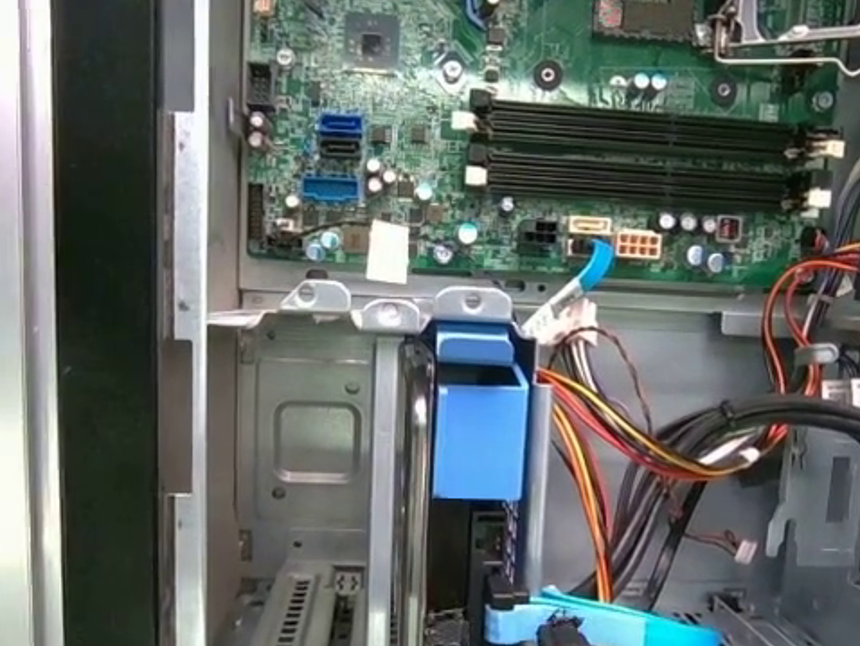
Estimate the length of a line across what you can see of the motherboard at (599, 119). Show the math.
Real size ~ 24.8 cm
Edges: (249, 119), (830, 119)
Size in pixels = 830 - 249 = 581 px
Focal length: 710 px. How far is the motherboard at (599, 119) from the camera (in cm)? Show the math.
Distance from the camera = focal length * real size / size in pixels = 710 * 24.8 / 581 = 30.3 cm
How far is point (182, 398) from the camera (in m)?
0.149
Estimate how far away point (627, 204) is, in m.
0.303
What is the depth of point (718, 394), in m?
0.333
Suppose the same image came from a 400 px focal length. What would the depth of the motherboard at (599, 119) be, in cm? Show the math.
Distance from the camera = focal length * real size / size in pixels = 400 * 24.8 / 581 = 17.1 cm
